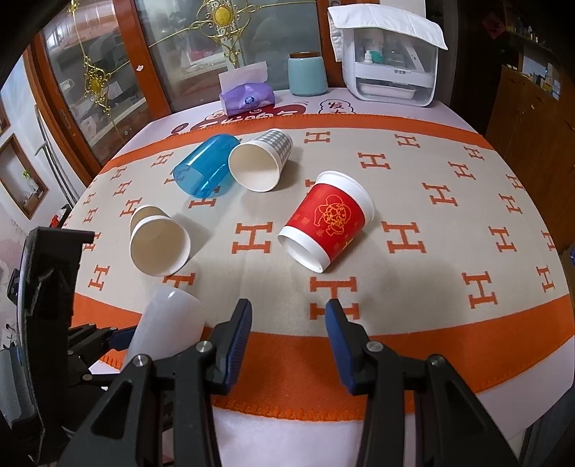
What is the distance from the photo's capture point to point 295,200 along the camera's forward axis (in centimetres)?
27.2

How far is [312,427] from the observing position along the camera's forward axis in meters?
0.13

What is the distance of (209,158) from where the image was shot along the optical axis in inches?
10.69

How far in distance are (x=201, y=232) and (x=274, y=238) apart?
0.321 feet

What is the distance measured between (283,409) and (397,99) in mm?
682

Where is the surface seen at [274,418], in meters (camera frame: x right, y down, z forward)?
(-0.011, 0.141, 0.141)

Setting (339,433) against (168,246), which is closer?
(339,433)

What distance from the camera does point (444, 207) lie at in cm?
23.8

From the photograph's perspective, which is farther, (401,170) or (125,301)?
(401,170)

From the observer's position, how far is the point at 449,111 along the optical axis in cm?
43.7

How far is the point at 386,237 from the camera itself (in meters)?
0.23

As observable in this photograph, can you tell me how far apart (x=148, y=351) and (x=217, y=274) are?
4.49 inches

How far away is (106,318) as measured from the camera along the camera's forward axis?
20.7 centimetres

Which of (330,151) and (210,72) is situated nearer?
(330,151)

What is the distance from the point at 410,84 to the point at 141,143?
0.80 m

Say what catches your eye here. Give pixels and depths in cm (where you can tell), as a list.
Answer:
- purple tissue pack [246, 99]: 45.9 cm
- checked paper cup [261, 163]: 26.5 cm
- red paper cup [329, 225]: 17.7 cm
- white appliance [390, 61]
- teal jar [307, 74]: 45.6 cm

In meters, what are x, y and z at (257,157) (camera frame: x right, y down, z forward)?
(-0.038, -0.113, 0.256)

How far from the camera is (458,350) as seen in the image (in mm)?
144
